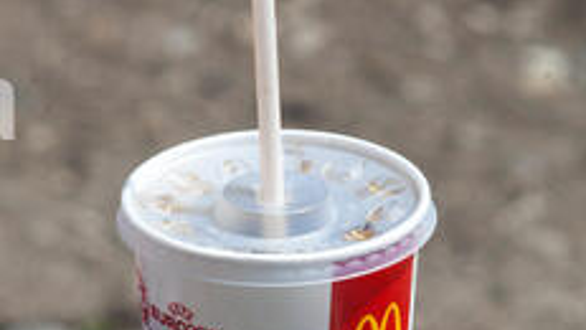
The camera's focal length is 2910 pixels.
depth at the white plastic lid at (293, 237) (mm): 864
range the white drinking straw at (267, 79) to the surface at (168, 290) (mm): 69
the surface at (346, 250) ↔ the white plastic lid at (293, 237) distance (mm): 21
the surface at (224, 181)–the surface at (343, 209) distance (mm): 39
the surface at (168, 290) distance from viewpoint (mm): 864
